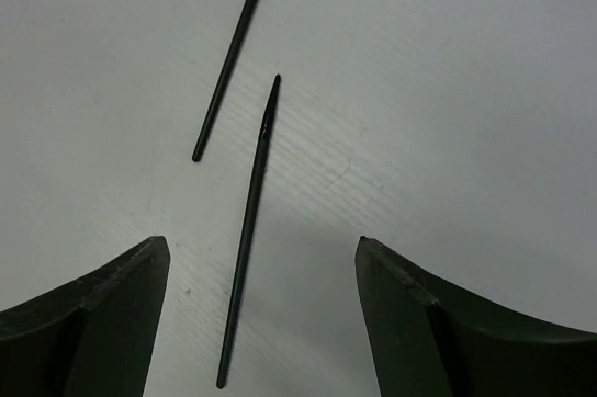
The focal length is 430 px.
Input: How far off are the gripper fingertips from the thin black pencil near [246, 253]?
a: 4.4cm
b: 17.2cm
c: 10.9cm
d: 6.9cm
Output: d
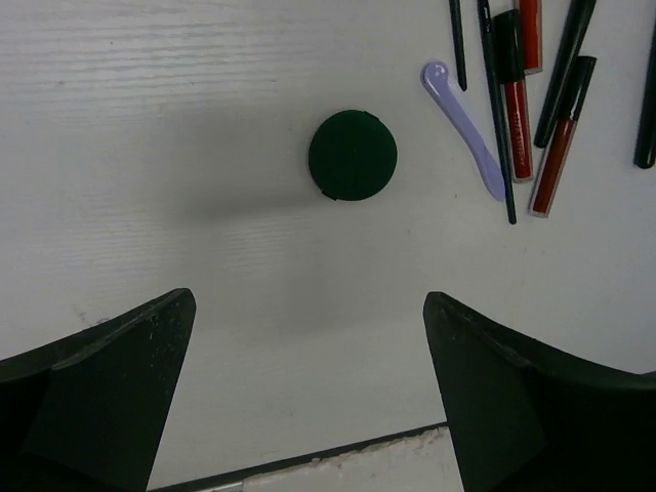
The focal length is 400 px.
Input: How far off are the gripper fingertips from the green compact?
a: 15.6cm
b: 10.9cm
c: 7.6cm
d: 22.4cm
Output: b
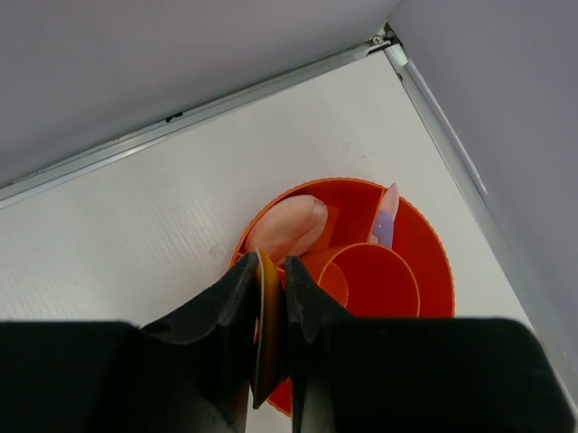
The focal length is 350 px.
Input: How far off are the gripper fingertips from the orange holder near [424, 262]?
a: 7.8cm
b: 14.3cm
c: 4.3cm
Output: b
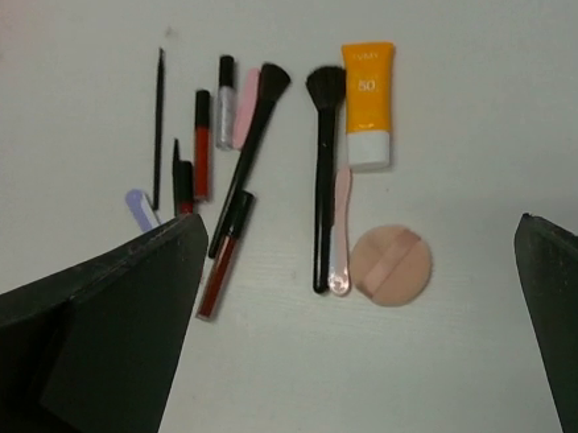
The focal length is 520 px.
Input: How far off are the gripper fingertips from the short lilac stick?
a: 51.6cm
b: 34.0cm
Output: b
